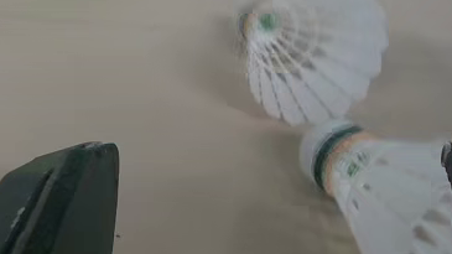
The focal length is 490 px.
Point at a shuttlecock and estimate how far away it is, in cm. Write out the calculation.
Location: (313, 37)
Edges: (247, 61), (387, 34)
Size in pixels = √((387 - 247)² + (61 - 34)²) = 143 px
True size ≈ 6.9 cm
Depth = focal length × true size / size in pixels = 490 × 6.9 / 143 = 23.6 cm
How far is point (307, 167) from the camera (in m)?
0.190
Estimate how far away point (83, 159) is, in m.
0.083
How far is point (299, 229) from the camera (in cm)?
17.6
